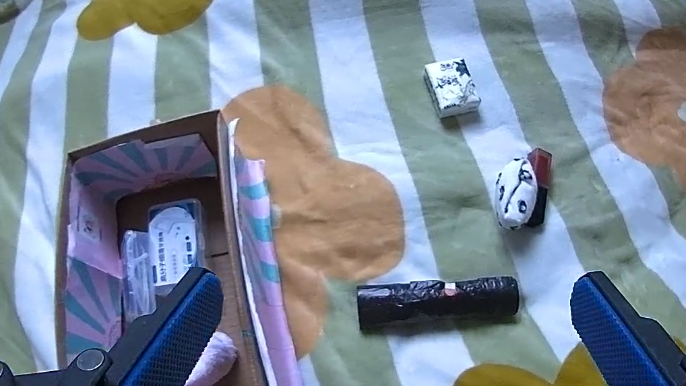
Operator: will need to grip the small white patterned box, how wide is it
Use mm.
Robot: 49 millimetres
